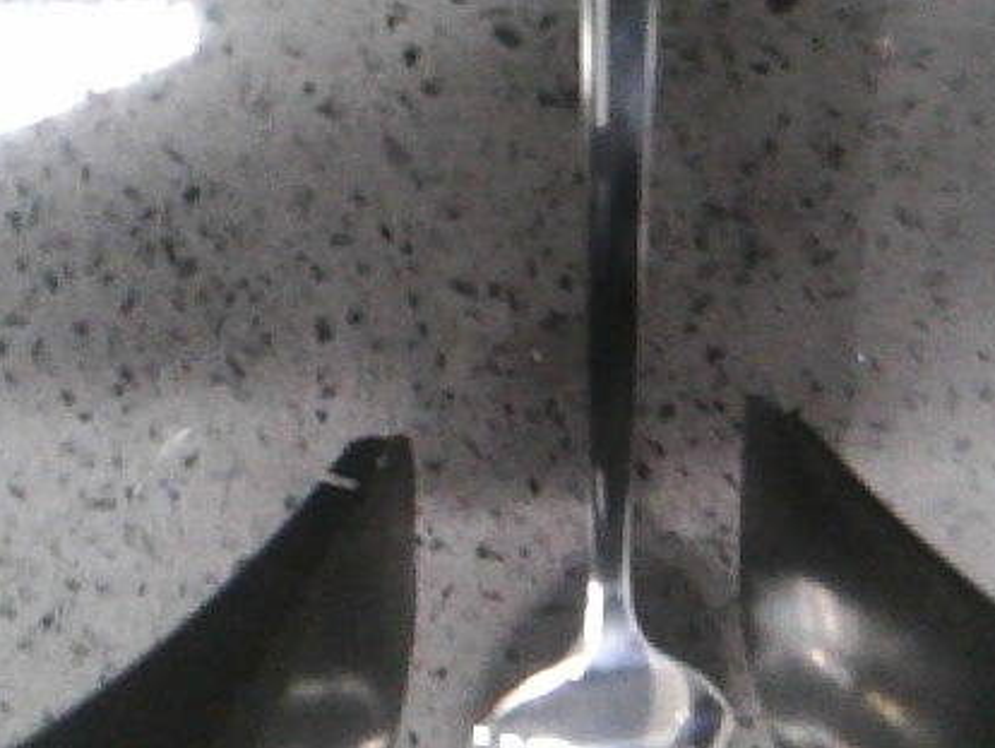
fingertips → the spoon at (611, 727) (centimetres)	4.4
